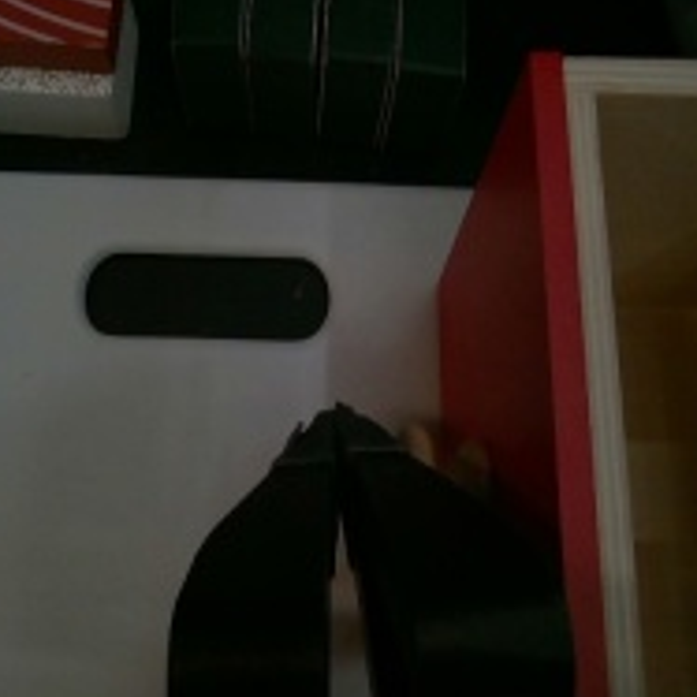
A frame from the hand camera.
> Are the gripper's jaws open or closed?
Closed at the tips
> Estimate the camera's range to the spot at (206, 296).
About 7.5 inches.
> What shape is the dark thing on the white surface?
It is a long, flat-looking oblong with rounded ends.
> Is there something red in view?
Yes, there is
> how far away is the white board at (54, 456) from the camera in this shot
Somewhere near 6.9 inches.
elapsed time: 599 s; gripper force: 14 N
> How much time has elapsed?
599 s
